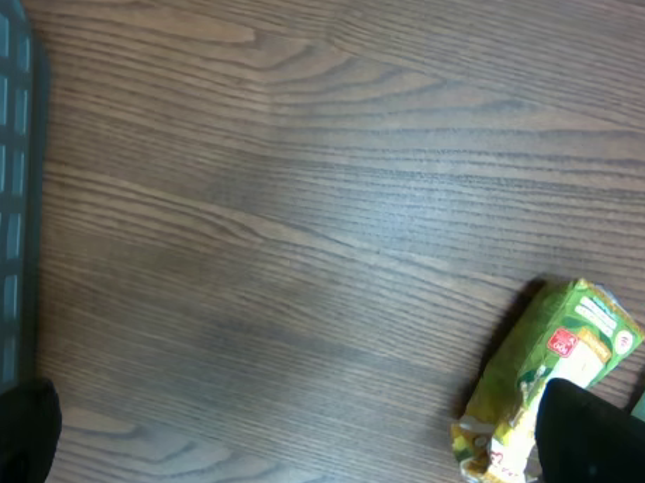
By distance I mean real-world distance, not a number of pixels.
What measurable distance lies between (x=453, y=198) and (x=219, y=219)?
0.160 metres

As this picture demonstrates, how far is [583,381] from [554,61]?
0.686 ft

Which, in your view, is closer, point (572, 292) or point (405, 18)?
point (572, 292)

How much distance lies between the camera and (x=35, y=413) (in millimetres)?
78

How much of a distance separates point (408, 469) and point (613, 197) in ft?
0.768

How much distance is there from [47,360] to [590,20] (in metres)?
0.442

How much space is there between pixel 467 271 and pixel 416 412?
0.103 metres

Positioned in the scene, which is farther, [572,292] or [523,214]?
[523,214]

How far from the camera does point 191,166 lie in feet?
1.009

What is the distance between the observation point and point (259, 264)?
1.021 feet

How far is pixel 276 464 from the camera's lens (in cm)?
31.4

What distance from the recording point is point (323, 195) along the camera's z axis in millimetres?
313

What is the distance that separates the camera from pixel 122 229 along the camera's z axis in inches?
12.04

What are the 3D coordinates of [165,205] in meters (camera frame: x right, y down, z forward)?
(-0.108, -0.025, 0.307)

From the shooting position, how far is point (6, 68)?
23.8 cm

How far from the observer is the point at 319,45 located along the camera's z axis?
0.311 meters

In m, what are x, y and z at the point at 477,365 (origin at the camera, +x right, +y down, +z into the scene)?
(0.105, 0.085, 0.320)

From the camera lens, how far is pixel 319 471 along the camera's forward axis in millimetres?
316

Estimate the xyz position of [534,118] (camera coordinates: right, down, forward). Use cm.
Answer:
(14.4, -8.4, 31.9)

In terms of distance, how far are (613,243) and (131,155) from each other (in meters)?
0.336
